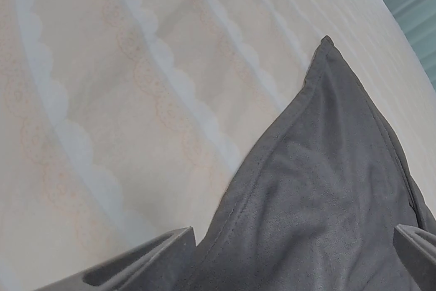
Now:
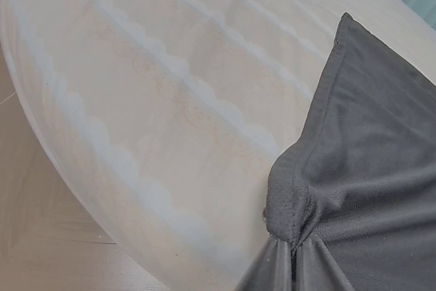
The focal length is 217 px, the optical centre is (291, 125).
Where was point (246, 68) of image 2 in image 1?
[156, 111]
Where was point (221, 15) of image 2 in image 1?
[158, 17]
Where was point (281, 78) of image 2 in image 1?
[202, 134]
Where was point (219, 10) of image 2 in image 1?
[160, 8]
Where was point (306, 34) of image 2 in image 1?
[270, 64]
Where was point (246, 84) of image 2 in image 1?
[145, 138]
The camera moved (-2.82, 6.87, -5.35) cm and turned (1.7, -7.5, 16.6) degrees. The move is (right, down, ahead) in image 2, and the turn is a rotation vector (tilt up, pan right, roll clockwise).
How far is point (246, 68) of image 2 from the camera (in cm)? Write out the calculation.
Match in image 1: (156, 111)
Lens distortion: too large to triangulate
Depth: about 19.0 cm
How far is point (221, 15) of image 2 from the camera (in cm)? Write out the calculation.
Match in image 1: (158, 17)
Lens distortion: too large to triangulate
Depth: about 21.3 cm
